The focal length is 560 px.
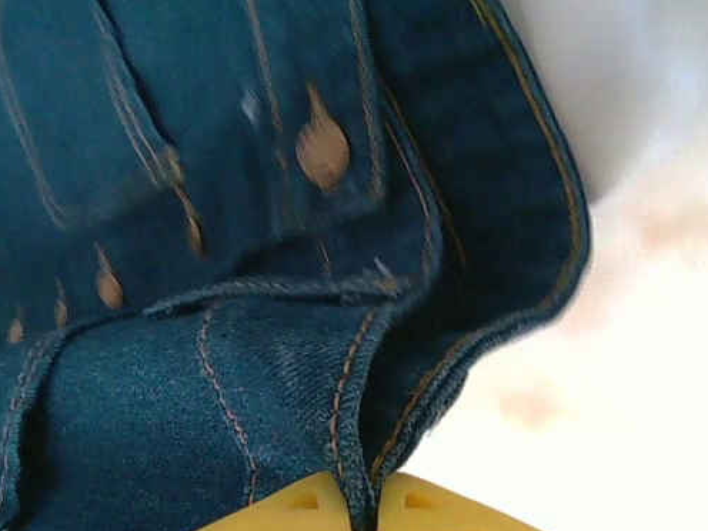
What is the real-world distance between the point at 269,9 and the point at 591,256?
0.388 feet

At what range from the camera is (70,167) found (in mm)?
281

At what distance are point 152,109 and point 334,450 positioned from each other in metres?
0.182

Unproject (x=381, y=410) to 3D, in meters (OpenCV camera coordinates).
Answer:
(0.005, 0.025, 0.095)

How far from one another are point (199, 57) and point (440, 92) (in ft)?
0.309

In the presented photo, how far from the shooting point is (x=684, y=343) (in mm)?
140

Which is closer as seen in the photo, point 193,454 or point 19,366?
point 193,454

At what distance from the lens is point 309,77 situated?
17.1cm

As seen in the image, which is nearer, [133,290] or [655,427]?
[655,427]

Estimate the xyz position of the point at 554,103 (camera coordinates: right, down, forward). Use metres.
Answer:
(0.050, -0.040, 0.142)

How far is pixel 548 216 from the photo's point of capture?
0.146 meters

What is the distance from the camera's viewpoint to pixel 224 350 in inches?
4.92

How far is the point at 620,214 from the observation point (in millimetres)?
141

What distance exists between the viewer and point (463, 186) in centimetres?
15.6

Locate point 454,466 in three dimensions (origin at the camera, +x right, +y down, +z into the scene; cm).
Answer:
(3.6, 7.2, 19.9)

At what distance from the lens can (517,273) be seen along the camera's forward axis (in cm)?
15.2

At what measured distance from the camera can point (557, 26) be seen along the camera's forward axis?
5.36 inches

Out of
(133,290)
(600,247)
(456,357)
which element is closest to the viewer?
(456,357)

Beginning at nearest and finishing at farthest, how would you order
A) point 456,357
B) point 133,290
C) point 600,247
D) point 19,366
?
point 456,357 < point 600,247 < point 19,366 < point 133,290

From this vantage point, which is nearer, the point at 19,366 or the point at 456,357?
the point at 456,357

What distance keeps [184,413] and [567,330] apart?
0.346 ft

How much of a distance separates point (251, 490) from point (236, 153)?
12.2cm

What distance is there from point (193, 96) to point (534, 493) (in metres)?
0.183
